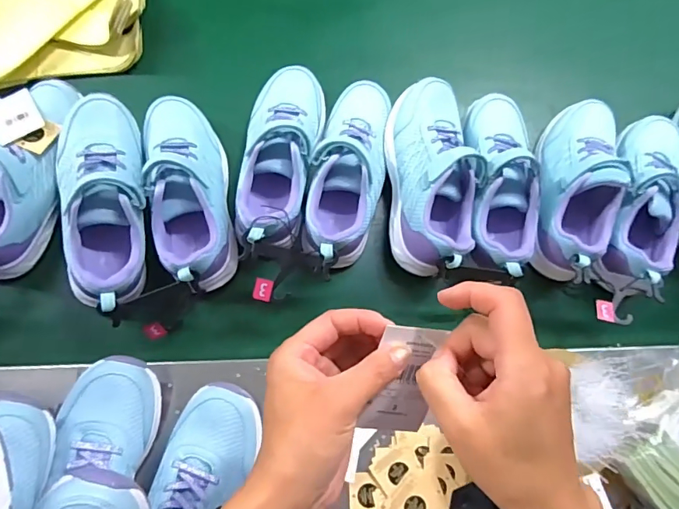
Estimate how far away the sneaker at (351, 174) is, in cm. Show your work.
Edges: (358, 81), (335, 268)
Actual size across the view ≈ 22.3 cm
Size in pixels = √((358 − 335)² + (268 − 81)²) = 188 px
Focal length ≈ 460 px
Depth = focal length × actual size ÷ size in pixels = 460 × 22.3 ÷ 188 = 54.6 cm
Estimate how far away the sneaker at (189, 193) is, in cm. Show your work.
Edges: (177, 96), (200, 290)
Actual size across the view ≈ 22.3 cm
Size in pixels = √((200 − 177)² + (290 − 96)²) = 195 px
Depth = focal length × actual size ÷ size in pixels = 460 × 22.3 ÷ 195 = 52.6 cm
